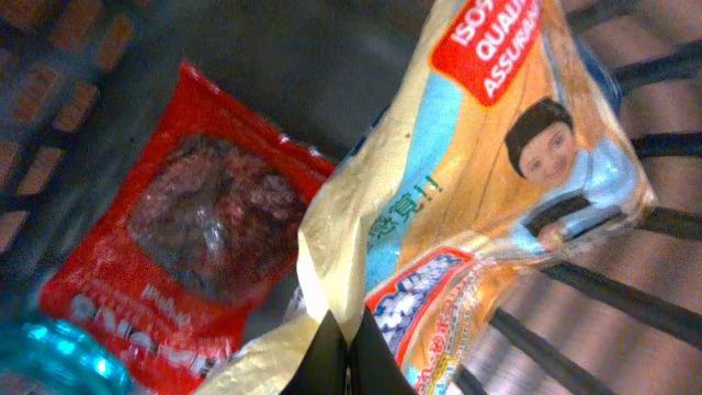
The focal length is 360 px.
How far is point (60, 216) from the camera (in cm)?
19.6
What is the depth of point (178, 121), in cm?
19.6
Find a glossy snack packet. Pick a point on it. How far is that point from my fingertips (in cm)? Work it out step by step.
Where the fingertips would meet: at (348, 324), depth ≈ 9.5 cm
Glossy snack packet: at (183, 256), depth ≈ 19.6 cm
Forward = object depth − fingertip depth = 19.6 − 9.5 = 10.1 cm
Right of the fingertips ≈ -9.3 cm
Down from the fingertips ≈ -0.2 cm
Distance = √(forward² + right² + down²) = √(10.1² + (-9.3)² + (-0.2)²) = 13.7 cm
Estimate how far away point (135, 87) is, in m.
0.196
